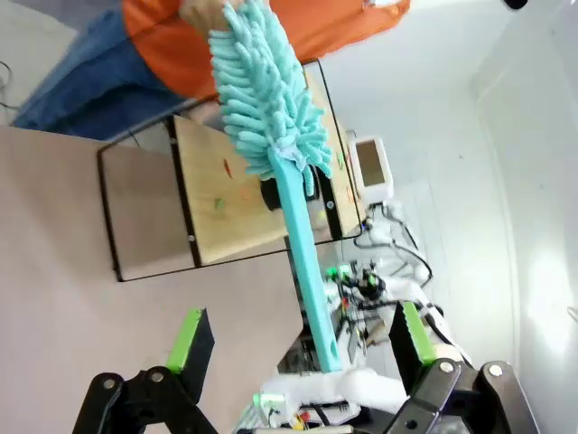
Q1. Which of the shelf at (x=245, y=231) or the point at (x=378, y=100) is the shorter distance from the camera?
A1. The shelf at (x=245, y=231), by the look of it.

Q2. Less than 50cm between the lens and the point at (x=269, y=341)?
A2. No

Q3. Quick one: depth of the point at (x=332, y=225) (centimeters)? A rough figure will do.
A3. 35cm, roughly.

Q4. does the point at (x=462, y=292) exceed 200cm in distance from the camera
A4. Yes

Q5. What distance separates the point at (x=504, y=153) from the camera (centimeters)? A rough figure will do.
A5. Roughly 292cm from the viewpoint.

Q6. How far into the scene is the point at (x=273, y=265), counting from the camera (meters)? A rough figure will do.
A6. The depth is 1.05m.

